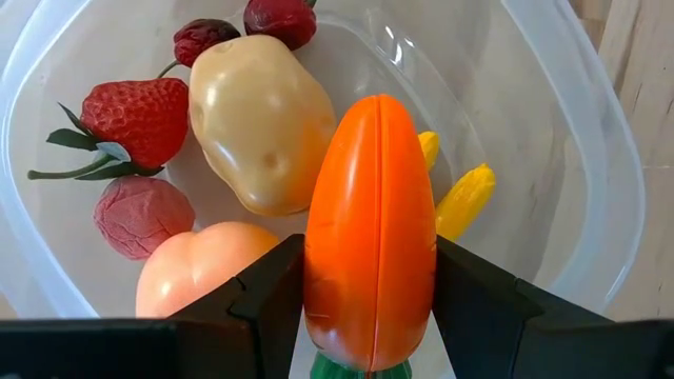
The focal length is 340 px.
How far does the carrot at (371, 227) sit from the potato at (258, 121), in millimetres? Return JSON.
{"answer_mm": 51}
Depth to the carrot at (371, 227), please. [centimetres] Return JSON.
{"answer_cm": 7.9}
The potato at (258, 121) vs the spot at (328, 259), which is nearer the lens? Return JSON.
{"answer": "spot at (328, 259)"}
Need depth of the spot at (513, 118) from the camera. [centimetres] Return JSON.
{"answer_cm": 13.3}
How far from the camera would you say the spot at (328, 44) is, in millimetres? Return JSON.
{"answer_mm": 130}
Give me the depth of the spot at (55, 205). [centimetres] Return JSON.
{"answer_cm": 14.7}
